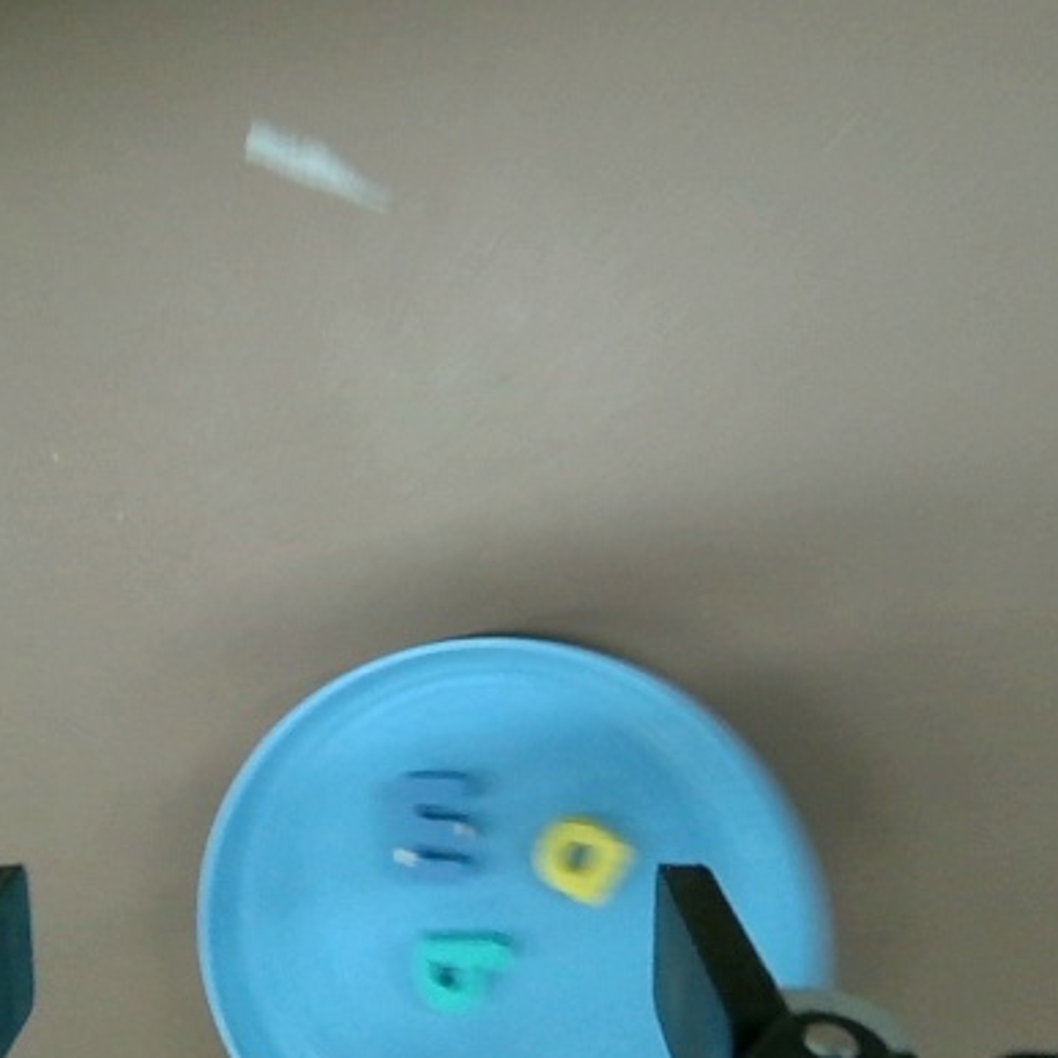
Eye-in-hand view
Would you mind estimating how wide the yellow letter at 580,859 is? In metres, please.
That'd be about 0.030 m.
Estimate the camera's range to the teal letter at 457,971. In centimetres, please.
About 35.4 cm.
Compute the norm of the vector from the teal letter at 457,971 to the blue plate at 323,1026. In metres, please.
About 0.051 m.
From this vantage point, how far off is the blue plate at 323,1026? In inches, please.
Its depth is about 14.2 in.
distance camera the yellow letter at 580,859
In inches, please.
Its depth is about 13.7 in.
